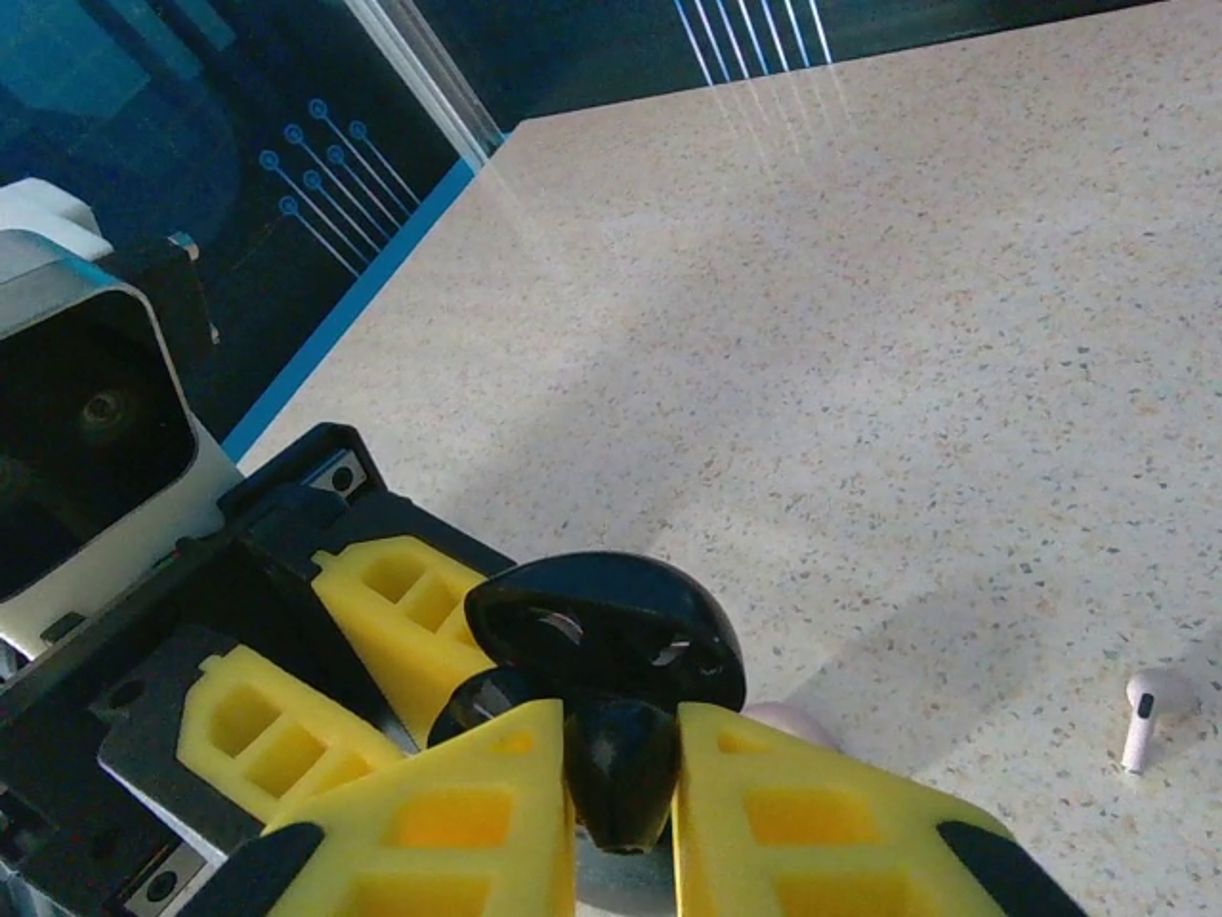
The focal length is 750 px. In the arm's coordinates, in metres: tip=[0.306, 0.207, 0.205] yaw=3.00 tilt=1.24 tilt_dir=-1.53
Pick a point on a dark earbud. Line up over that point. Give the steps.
Dark earbud: pixel (631, 755)
Spot straight below the gripper: (624, 744)
Gap right in the picture ≈ 0.006 m
Gap up in the picture ≈ -0.006 m
Picture right, in the arm's axes = (cos(yaw), sin(yaw)) = (cos(3.00), sin(3.00)) = (-0.990, 0.141)
Picture up, in the arm's axes = (-sin(yaw), cos(yaw)) = (-0.141, -0.990)
Move = gap right · picture right + gap up · picture up = 0.006 · (-0.990, 0.141) + (-0.006) · (-0.141, -0.990) = (-0.005, 0.007) m
Goal = tip + move = (0.306, 0.207) + (-0.005, 0.007) = (0.301, 0.214) m
Length of the move = √((-0.005)² + 0.007²) = 0.009 m
Lined up before moving (within 0.02 m)? 0.009 < 0.02, so yes
